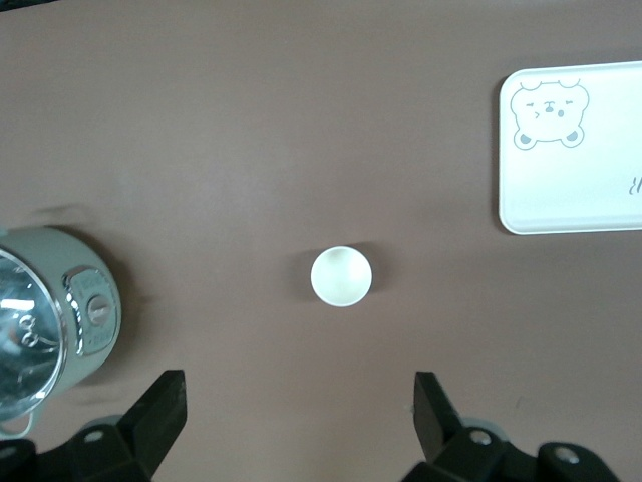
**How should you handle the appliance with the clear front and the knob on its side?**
Grip it gently around its solid body, and avoid turning the knob or pressing on the clear front.

**Are the camera and pixel 276,86 less than 810 millimetres apart? Answer yes or no.**
Yes.

**distance from camera to pixel 514,105? In millimetres, please.**
528 millimetres.

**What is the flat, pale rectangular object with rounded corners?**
It looks like a shallow tray with a cartoon face drawn on it.

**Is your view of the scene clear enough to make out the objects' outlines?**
Yes, the image is reasonably sharp and evenly lit, with soft shadows beside the objects.

